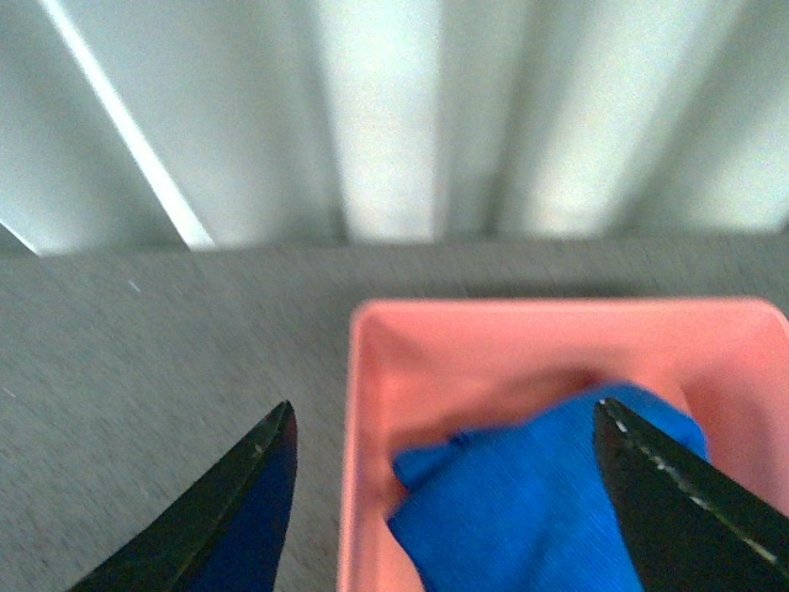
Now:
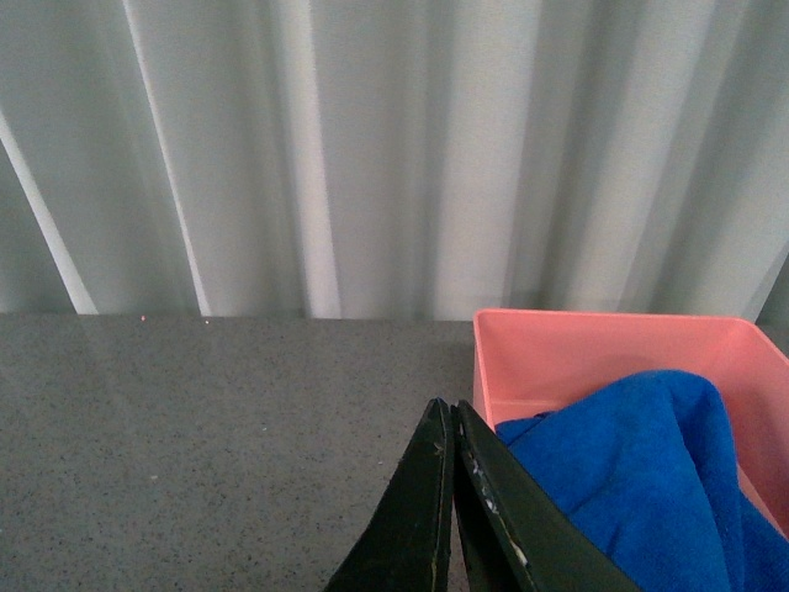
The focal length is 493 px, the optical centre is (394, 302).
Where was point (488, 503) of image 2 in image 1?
on the gripper
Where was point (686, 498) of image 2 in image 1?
out of view
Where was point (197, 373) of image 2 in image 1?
[18, 356]
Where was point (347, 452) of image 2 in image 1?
hidden
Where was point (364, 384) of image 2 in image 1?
[238, 364]
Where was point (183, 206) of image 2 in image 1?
out of view
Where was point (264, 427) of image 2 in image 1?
[101, 446]
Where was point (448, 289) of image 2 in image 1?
[357, 206]
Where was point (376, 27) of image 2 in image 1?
out of view
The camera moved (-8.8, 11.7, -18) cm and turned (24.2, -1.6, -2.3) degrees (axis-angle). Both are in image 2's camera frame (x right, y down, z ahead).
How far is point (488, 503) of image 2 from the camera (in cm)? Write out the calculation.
Same point in image 1: it moves with the camera, so can't triangulate
Depth ≈ 7.1 cm
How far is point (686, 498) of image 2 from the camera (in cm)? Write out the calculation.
Same point in image 1: out of view, so can't triangulate
Depth ≈ 31.0 cm
